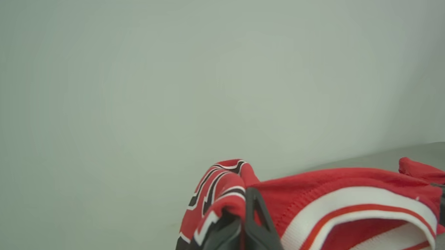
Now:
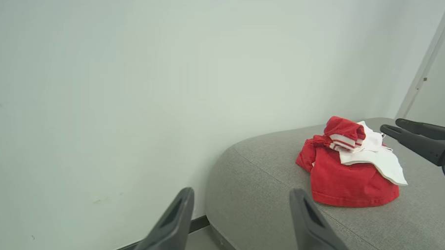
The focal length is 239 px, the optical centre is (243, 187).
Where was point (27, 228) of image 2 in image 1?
[120, 246]
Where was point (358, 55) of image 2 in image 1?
[422, 83]
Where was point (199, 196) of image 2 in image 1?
hidden
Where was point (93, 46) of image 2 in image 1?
[186, 102]
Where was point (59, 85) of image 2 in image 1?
[158, 133]
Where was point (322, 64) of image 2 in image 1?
[384, 95]
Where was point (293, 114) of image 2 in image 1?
[352, 144]
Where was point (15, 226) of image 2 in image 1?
[112, 244]
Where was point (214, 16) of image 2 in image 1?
[284, 66]
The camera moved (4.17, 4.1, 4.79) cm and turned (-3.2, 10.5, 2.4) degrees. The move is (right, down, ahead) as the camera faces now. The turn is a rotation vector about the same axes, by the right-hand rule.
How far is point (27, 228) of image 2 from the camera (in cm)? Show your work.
Same point in image 1: (120, 246)
Lens distortion: too large to triangulate
Depth ≈ 42.3 cm
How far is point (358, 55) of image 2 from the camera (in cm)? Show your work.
Same point in image 1: (422, 83)
Lens distortion: too large to triangulate
Depth ≈ 86.2 cm
